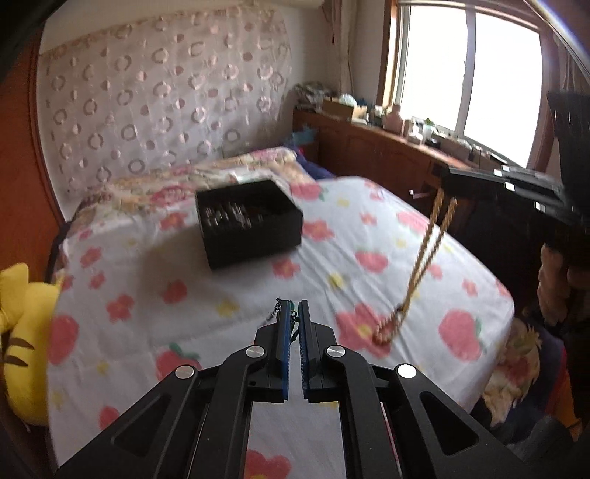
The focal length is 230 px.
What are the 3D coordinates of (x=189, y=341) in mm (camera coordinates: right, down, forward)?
(-105, 90, 197)

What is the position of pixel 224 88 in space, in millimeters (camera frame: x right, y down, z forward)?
(-611, -1412, 1536)

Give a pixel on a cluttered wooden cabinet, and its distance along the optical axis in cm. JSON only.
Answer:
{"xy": [387, 147], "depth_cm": 132.8}

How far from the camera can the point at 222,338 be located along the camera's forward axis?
8.03 inches

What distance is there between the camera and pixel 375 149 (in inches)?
55.87

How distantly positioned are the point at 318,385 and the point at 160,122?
2.09 meters

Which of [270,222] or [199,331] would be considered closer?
[199,331]

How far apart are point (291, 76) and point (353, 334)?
2.35 metres

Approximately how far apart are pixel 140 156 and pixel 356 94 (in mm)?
2068

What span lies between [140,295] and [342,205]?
14.44 inches

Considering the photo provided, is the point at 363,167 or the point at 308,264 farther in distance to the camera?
the point at 363,167

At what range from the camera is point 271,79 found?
165.9 centimetres

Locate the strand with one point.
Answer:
[416, 268]

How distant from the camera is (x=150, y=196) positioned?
94.9 cm

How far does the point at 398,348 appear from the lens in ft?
0.67

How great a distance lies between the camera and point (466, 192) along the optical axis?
4.43 inches

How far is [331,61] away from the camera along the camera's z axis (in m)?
1.67

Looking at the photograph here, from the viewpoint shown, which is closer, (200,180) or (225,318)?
(225,318)

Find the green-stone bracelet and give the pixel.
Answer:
[291,324]

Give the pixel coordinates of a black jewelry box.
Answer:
(249,221)

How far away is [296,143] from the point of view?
176.5 cm
